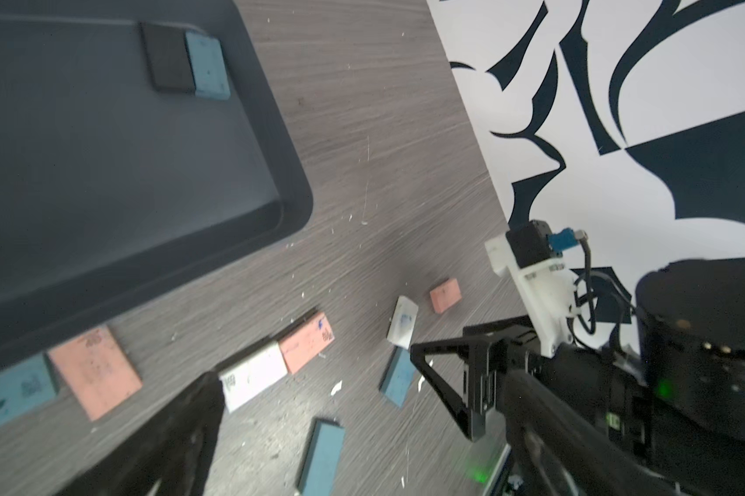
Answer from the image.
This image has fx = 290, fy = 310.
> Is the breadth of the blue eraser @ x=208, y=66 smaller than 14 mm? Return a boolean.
False
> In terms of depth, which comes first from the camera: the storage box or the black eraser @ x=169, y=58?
The storage box
